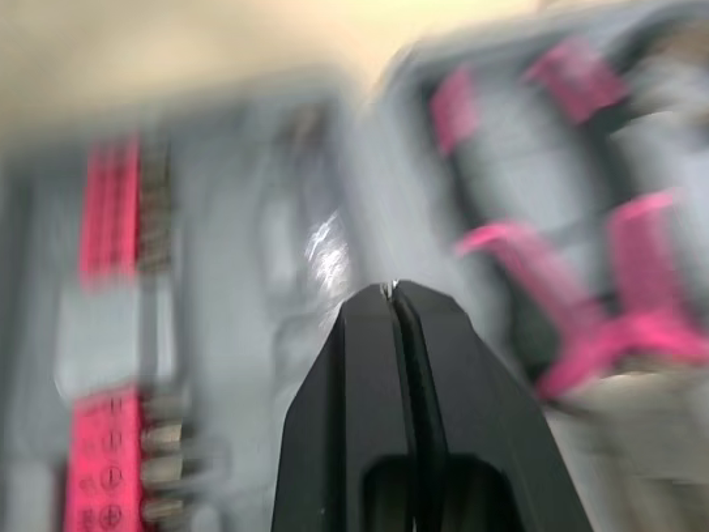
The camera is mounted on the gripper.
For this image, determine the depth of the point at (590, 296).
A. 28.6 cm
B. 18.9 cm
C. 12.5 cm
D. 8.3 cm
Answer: C.
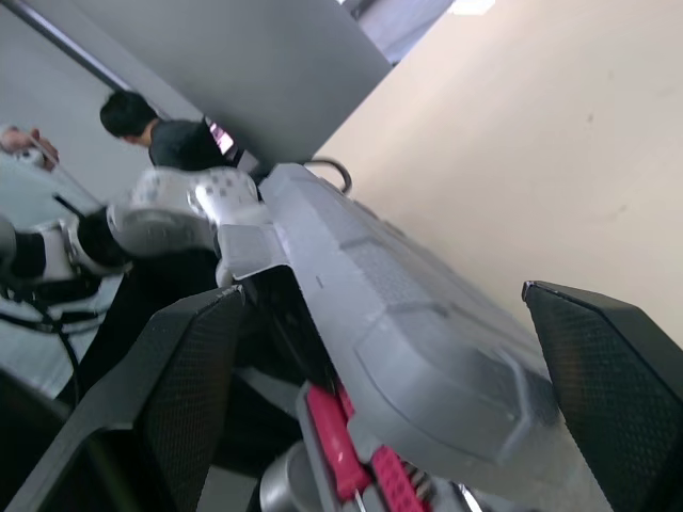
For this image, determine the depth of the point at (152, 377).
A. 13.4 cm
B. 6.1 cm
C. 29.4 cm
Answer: B.
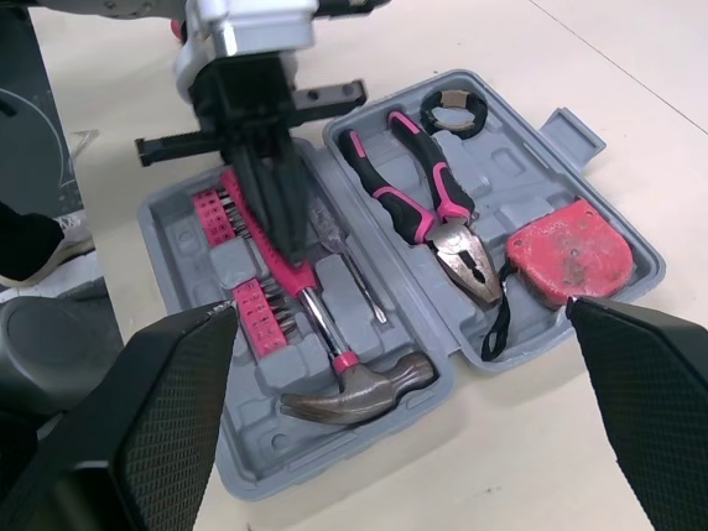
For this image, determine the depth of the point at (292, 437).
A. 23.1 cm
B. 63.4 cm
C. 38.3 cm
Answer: A.
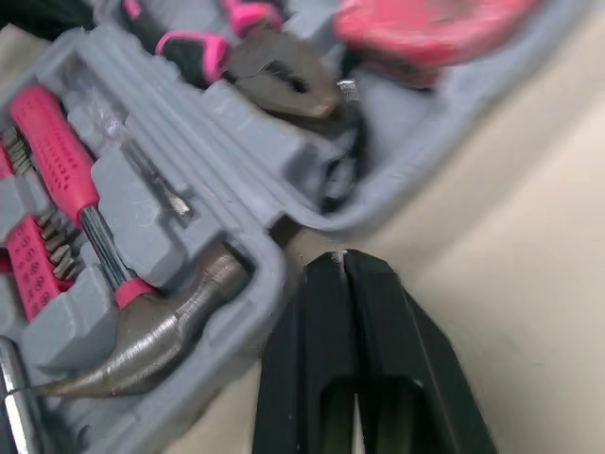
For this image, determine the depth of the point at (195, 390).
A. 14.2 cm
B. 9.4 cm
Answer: B.
